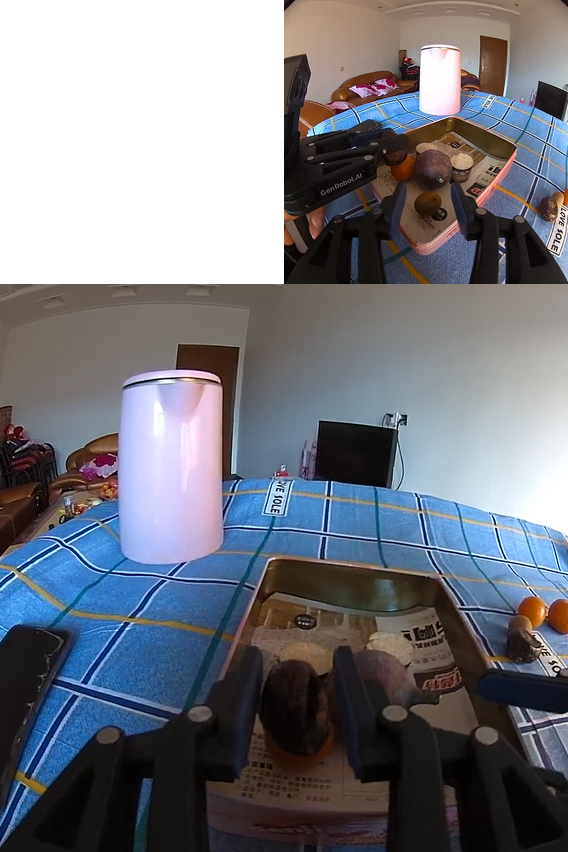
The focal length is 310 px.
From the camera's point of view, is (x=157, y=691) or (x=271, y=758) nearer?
(x=271, y=758)

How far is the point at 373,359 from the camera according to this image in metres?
1.698

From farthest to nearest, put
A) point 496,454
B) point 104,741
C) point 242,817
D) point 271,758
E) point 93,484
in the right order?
1. point 93,484
2. point 496,454
3. point 271,758
4. point 242,817
5. point 104,741

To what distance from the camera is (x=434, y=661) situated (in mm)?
204

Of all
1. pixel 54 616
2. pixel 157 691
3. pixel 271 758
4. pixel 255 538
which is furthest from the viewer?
pixel 255 538

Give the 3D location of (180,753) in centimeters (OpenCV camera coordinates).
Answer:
(-2.5, 4.4, 6.1)

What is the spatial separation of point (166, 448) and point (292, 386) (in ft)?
9.604

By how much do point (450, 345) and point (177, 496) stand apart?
1740 millimetres

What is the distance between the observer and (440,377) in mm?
1295

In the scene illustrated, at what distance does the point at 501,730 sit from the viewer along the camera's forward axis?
0.378ft

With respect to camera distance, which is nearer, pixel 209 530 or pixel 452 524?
pixel 209 530

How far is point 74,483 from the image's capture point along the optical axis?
259.3 cm

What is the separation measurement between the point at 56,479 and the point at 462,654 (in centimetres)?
366.2

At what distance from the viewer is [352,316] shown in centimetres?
173.7

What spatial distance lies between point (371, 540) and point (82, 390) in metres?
4.266

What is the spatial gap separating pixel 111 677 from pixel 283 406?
3.274 m

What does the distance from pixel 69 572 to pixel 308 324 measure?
305.7 cm

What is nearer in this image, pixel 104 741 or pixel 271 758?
pixel 104 741

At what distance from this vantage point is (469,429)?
4.068 feet

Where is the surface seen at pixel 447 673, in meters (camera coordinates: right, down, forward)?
(0.117, 0.075, 0.189)

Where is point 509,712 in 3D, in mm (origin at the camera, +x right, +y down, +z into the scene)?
(115, 74, 114)

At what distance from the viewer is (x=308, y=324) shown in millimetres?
2237

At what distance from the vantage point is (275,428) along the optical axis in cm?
314.5
